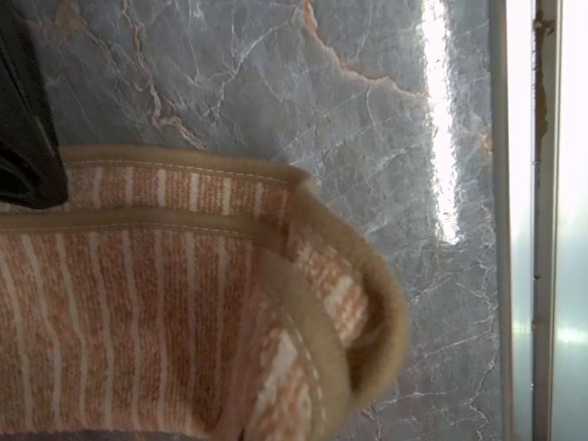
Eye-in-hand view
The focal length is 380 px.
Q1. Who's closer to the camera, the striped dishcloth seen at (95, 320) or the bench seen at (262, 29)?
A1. The bench.

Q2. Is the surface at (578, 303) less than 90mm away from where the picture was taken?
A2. No.

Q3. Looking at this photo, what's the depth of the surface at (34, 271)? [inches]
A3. Approximately 6.3in.

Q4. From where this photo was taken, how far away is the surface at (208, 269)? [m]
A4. Approximately 0.159m.

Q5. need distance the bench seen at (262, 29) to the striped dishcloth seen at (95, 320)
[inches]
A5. Approximately 5.3in.

